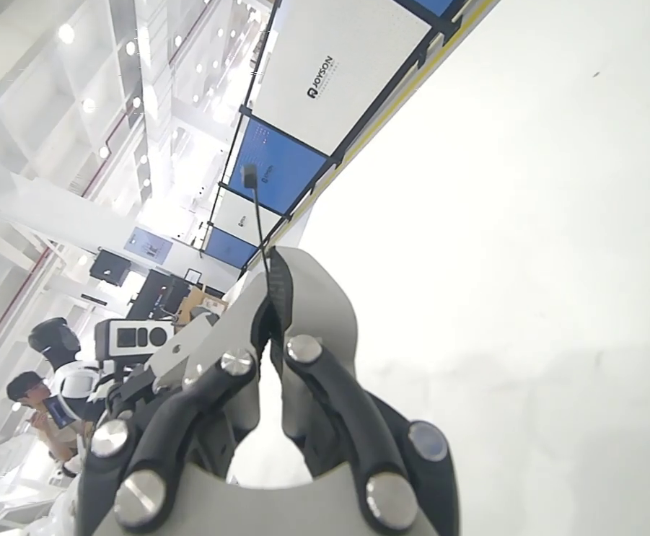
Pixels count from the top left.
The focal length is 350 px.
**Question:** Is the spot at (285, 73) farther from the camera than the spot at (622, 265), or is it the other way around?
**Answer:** spot at (285, 73)

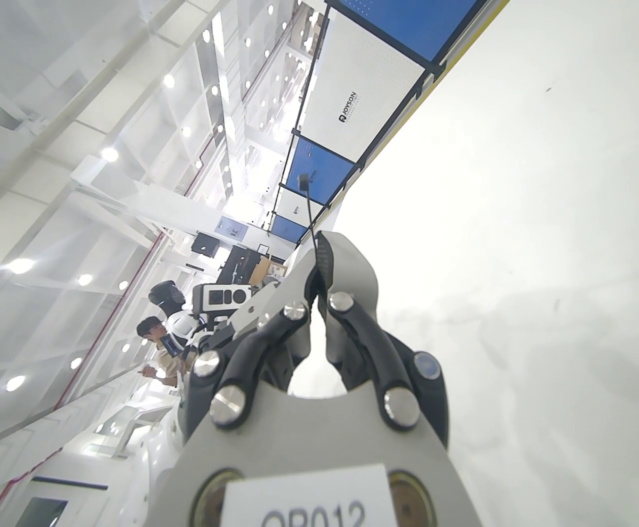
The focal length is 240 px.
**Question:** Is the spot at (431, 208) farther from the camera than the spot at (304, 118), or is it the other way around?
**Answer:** spot at (304, 118)

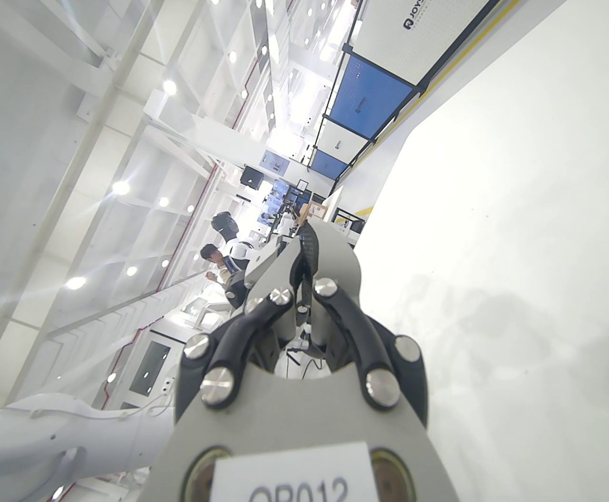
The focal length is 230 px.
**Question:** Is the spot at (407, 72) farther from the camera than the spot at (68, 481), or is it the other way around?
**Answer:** spot at (407, 72)

